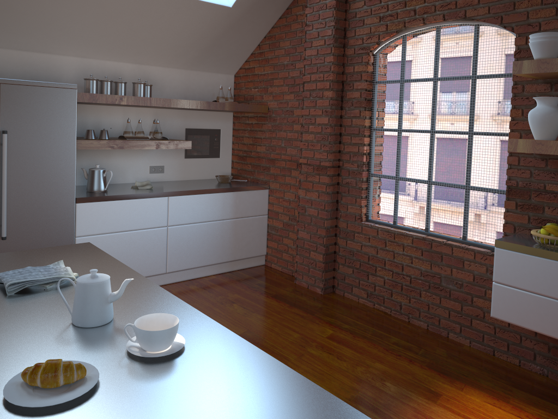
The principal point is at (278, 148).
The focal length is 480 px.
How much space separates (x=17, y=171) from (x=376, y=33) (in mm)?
3022

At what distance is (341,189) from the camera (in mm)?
4319

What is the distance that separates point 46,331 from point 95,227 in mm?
2742

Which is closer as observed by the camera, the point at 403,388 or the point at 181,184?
the point at 403,388

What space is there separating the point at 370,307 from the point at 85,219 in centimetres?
248

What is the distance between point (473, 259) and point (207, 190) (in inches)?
96.0

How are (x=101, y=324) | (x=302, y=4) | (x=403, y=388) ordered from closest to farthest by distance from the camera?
1. (x=101, y=324)
2. (x=403, y=388)
3. (x=302, y=4)

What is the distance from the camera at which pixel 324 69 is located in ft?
14.1

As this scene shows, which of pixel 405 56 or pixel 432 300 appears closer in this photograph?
pixel 432 300

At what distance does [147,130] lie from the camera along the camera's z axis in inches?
195

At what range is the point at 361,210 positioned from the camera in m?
4.15

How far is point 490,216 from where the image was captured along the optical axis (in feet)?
22.2

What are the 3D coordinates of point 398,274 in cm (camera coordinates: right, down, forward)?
(96, 101, 385)

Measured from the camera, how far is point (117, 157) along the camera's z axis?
15.7 ft

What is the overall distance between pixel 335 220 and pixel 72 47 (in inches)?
112

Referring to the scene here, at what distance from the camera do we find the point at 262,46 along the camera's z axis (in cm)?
520

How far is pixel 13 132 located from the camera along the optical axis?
3.52m

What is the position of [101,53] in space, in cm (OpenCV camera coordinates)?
(-168, -91, 453)

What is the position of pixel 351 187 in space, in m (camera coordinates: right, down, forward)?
(0.64, 0.34, 4.25)

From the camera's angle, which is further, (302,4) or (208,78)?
(208,78)

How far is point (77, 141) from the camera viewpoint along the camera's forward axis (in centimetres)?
387

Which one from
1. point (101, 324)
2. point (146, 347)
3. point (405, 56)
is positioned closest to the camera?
point (146, 347)

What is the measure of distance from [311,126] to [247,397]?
3454mm
